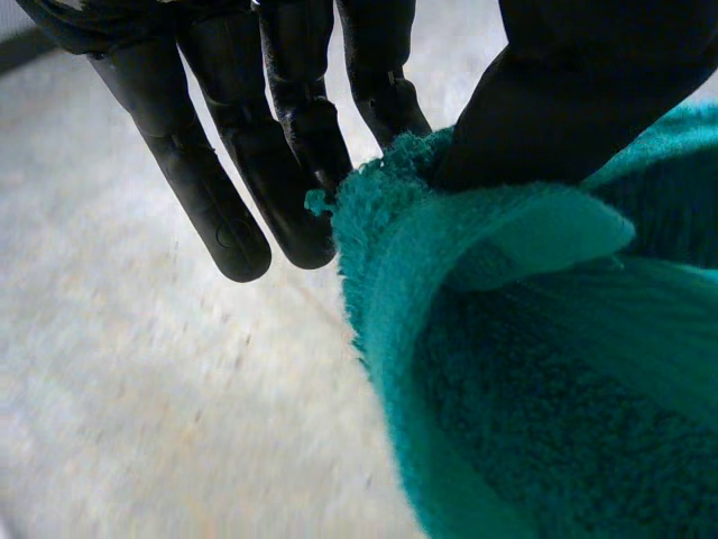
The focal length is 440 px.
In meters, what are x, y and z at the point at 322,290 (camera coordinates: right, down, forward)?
(-0.068, 0.031, 0.803)

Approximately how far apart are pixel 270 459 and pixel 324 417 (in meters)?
0.102

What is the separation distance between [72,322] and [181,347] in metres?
0.211

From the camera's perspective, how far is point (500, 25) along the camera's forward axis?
3.791 feet

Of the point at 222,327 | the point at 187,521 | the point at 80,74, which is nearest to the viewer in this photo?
the point at 187,521

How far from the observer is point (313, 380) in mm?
727

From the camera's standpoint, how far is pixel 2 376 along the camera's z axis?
29.04 inches

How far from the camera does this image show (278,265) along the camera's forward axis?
0.826m

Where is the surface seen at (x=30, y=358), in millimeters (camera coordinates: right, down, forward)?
(-567, 147, 752)

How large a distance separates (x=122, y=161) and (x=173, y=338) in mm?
453

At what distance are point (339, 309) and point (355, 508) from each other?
316 millimetres

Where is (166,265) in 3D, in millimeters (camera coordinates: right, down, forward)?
(-367, -15, 832)

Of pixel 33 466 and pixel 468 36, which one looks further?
pixel 468 36

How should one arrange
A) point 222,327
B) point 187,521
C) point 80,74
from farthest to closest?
point 80,74 > point 222,327 > point 187,521

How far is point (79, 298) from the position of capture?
0.803m

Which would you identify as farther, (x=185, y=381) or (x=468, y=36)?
(x=468, y=36)

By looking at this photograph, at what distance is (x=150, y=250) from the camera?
33.39 inches

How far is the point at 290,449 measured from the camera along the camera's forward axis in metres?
0.677

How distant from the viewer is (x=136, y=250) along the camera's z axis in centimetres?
84.8

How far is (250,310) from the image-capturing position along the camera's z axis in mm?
788

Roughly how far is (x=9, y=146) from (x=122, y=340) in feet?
1.958

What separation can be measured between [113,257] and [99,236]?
6.4 cm
